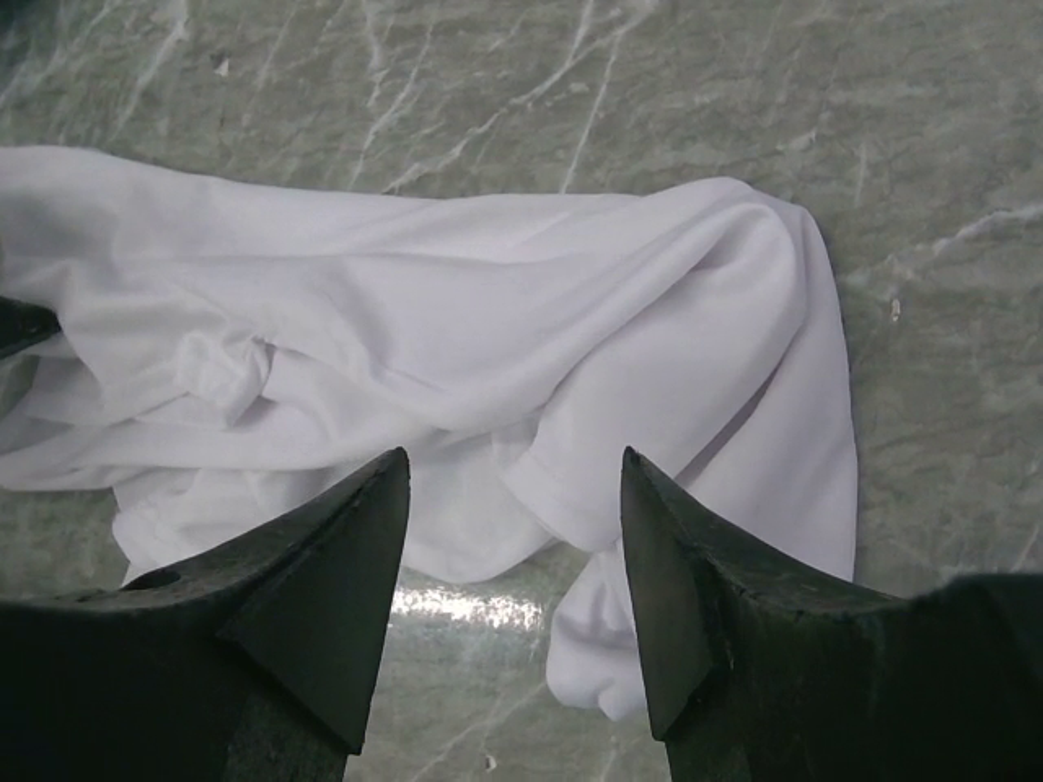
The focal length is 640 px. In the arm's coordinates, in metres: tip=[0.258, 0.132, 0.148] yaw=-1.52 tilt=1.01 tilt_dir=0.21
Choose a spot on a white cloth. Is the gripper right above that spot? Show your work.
White cloth: at (266, 338)
Spot straight below the gripper: (584, 466)
Gap right in the image: about -0.144 m
Gap up in the image: about 0.056 m
Image right, in the arm's axes = (cos(yaw), sin(yaw)) = (cos(-1.52), sin(-1.52)) = (0.051, -0.999)
Image up, in the arm's axes = (-sin(yaw), cos(yaw)) = (0.999, 0.051)
Move = gap right * image right + gap up * image up = -0.144 * (0.051, -0.999) + 0.056 * (0.999, 0.051) = (0.049, 0.147) m
Target = tip + move = (0.258, 0.132) + (0.049, 0.147) = (0.307, 0.279) m
Distance to move = sqrt(0.049^2 + 0.147^2) = 0.155 m
Lined up (within 0.02 m)? 0.155 >= 0.02, so no
